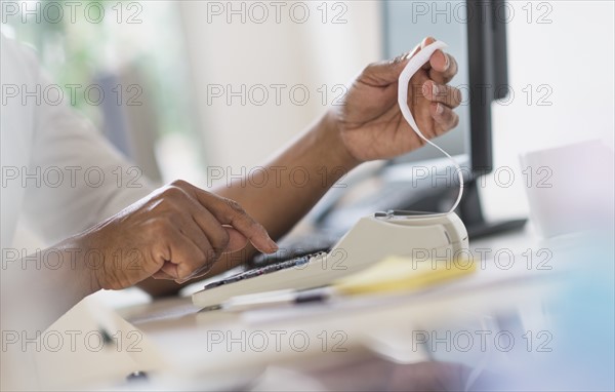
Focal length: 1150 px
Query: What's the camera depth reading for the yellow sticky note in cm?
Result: approximately 84.2 cm
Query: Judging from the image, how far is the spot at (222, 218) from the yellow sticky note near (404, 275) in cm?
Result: approximately 15.4 cm
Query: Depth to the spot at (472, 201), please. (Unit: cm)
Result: approximately 106.9 cm
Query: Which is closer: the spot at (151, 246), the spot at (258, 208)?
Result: the spot at (151, 246)
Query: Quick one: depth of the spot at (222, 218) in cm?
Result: approximately 76.6 cm
